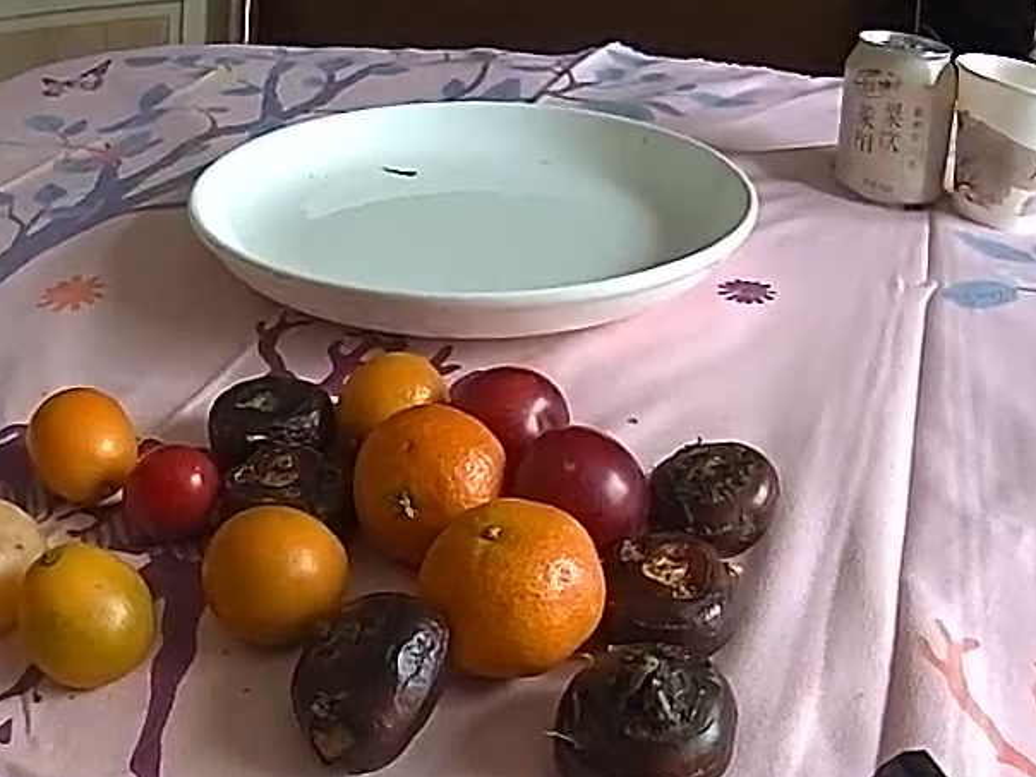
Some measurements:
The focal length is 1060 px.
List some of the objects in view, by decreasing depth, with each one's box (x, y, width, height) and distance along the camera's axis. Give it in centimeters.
1. white plate: [189, 101, 567, 237]; 50.3 cm
2. dark brown water chestnut: [206, 376, 128, 94]; 34.1 cm
3. red cherry tomato: [449, 365, 120, 96]; 32.0 cm
4. dark brown water chestnut: [220, 441, 133, 94]; 31.4 cm
5. red cherry tomato: [123, 444, 98, 98]; 30.7 cm
6. dark brown water chestnut: [648, 441, 134, 115]; 29.9 cm
7. red cherry tomato: [506, 427, 142, 127]; 28.9 cm
8. dark brown water chestnut: [597, 532, 135, 123]; 27.0 cm
9. dark brown water chestnut: [290, 592, 161, 182]; 23.6 cm

